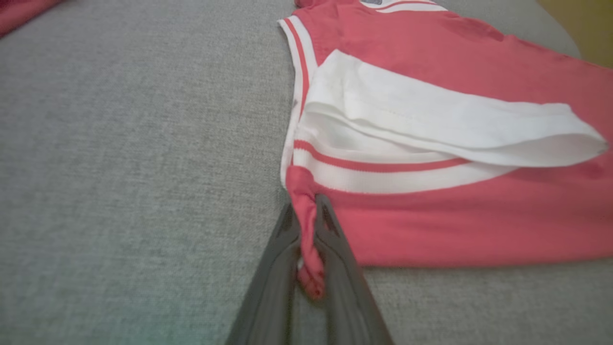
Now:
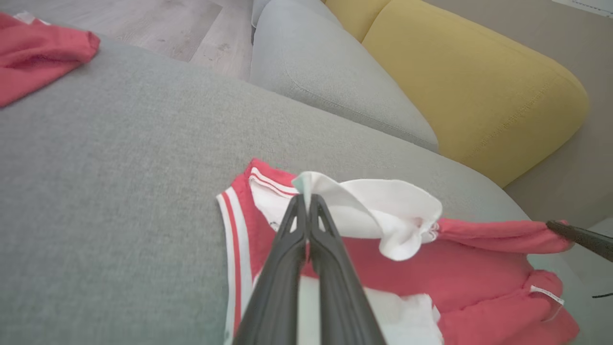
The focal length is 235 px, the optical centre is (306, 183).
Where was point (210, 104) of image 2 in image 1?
[240, 18]
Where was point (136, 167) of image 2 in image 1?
[119, 129]
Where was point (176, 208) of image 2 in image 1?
[177, 196]
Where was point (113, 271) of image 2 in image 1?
[67, 326]
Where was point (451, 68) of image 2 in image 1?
out of view
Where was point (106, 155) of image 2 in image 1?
[77, 113]
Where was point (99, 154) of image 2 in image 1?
[67, 114]
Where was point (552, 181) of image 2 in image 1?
out of view
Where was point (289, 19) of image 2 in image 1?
out of view
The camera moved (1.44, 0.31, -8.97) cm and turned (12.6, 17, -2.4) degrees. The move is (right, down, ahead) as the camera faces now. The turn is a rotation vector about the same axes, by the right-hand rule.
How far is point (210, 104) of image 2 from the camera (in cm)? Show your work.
Match in image 1: (240, 18)
Lens distortion: small
Without the rotation = (240, 18) rotated by (-12.6, -17, 2.4) degrees = (176, 67)
Parallax in y = 67 - 104 = -37 px
Pixels from centre = 67 - 183 = -116 px
Depth = (focal length × move down - pixels from centre × move ahead) / parallax = (235 × 0.31 - (-116) × (-8.97)) / (-37) = (72.85 - 1040.52) / (-37) = -967.67 / (-37) = 26.2 cm
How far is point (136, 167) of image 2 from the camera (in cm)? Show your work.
Match in image 1: (119, 129)
Lens distortion: small
Without the rotation = (119, 129) rotated by (-12.6, -17, 2.4) degrees = (-21, 160)
Parallax in x = -21 - 136 = -157 px
Pixels from centre = -21 - 306 = -327 px
Depth = (focal length × move right - pixels from centre × move ahead) / parallax = (235 × 1.44 - (-327) × (-8.97)) / (-157) = (338.4 - 2933.19) / (-157) = -2594.79 / (-157) = 16.5 cm
